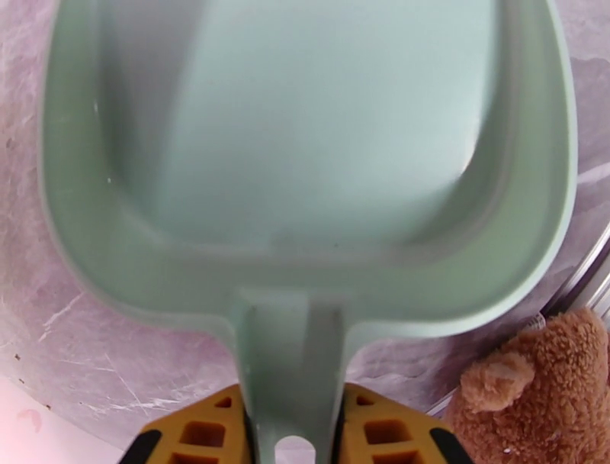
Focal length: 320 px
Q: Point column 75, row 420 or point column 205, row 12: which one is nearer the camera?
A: Point column 205, row 12.
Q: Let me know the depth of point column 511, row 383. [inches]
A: Approx. 4 inches.
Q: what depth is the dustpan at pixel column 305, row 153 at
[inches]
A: Approx. 3 inches.
